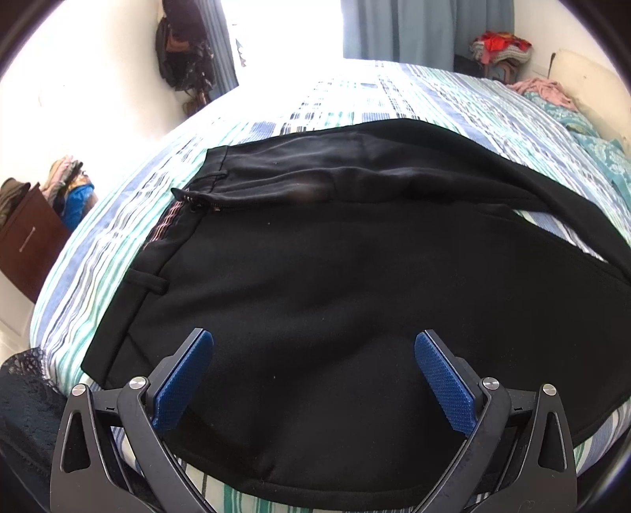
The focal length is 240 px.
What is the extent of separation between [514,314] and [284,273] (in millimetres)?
156

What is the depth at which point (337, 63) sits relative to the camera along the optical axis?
97.8cm

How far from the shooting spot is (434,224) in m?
0.164

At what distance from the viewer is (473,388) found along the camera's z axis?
61mm

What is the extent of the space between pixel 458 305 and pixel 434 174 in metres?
0.122

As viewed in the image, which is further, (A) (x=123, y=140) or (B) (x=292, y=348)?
(A) (x=123, y=140)

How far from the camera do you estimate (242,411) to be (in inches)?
3.93

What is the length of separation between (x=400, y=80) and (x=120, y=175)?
189.8 cm

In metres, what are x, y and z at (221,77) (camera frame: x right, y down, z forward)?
(-0.901, -1.818, 1.784)

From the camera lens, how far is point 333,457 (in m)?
0.083

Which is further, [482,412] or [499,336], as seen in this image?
[499,336]

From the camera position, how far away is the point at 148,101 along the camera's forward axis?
1.374 m

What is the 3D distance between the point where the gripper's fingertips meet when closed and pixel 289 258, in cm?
4.8

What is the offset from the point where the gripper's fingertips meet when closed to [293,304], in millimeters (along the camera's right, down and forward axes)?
(-10, -10, 5)

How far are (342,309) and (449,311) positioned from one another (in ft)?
0.206

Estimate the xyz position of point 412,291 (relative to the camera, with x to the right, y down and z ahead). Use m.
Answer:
(0.058, 0.017, 0.132)

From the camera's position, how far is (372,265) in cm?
14.6

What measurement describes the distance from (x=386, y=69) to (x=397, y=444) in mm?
1295

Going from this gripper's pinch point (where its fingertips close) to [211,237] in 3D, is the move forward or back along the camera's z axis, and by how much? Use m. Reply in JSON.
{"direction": "forward", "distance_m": 0.052}

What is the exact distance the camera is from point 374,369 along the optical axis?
10.7 cm

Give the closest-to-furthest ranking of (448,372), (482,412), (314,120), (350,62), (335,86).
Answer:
1. (482,412)
2. (448,372)
3. (314,120)
4. (335,86)
5. (350,62)

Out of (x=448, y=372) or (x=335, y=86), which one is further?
(x=335, y=86)

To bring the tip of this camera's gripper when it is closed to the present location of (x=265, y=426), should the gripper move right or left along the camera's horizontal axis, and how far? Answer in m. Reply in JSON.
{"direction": "left", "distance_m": 0.022}

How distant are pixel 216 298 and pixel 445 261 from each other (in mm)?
150

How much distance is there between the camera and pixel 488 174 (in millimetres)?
216

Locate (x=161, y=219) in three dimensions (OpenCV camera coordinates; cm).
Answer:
(-16.6, -4.6, 22.9)

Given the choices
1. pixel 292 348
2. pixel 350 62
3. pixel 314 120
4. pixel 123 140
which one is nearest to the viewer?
pixel 292 348
